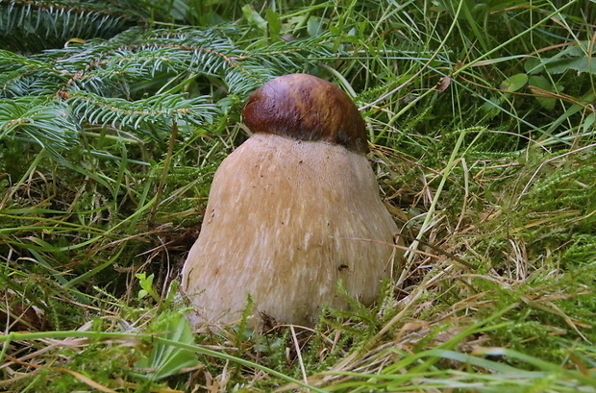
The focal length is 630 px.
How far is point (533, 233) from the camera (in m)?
0.297
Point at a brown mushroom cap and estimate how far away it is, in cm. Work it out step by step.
Position in the image: (306, 111)
Opposite edges: (248, 98), (364, 126)
Size in the image = √((364 − 248)² + (126 − 98)²) = 119 px
True size ≈ 6.0 cm
Distance from the camera = focal length × true size / size in the image = 630 × 6.0 / 119 = 31.8 cm
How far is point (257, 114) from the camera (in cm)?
31.6
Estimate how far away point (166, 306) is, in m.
0.271
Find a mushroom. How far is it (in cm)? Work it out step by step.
Position in the image: (291, 212)
Opposite edges: (259, 318), (332, 84)
Size in the image = √((332 − 259)² + (318 − 84)²) = 245 px
True size ≈ 11.9 cm
Distance from the camera = focal length × true size / size in the image = 630 × 11.9 / 245 = 30.6 cm
